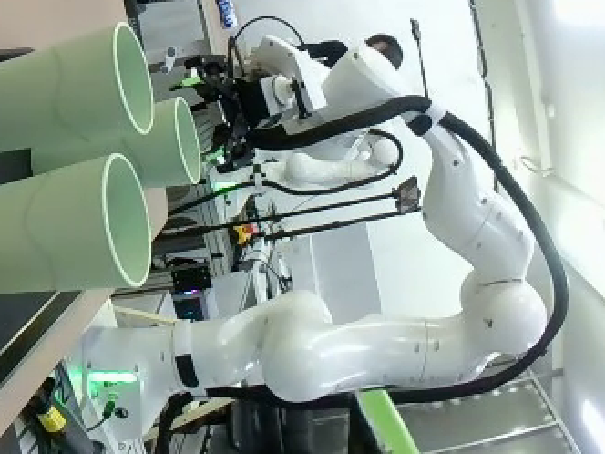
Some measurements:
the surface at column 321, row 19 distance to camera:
3.3 m.
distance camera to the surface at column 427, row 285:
3.3 m.
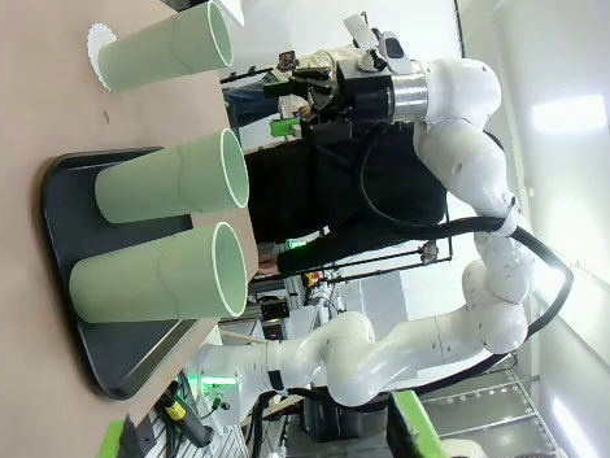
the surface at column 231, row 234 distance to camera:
0.4 m.
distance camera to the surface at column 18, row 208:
0.4 m.
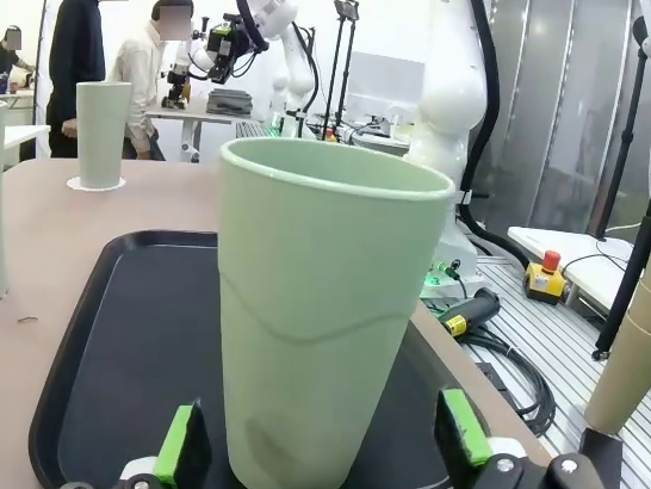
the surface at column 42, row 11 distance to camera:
2.3 m.
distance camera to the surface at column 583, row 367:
0.6 m.
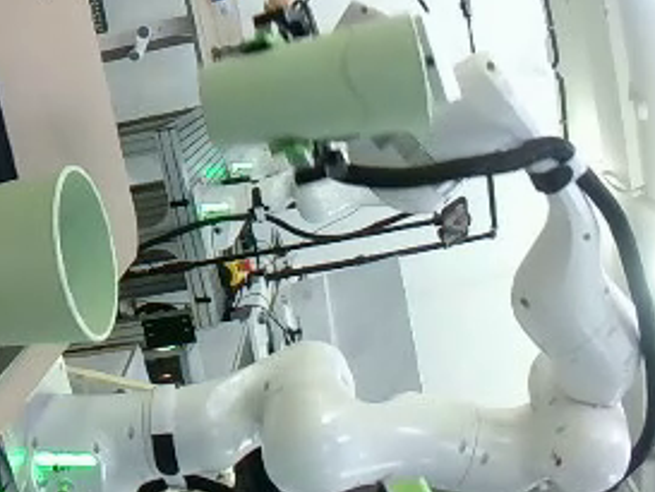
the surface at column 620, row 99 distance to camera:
4.0 m.
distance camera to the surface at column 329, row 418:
0.9 m.
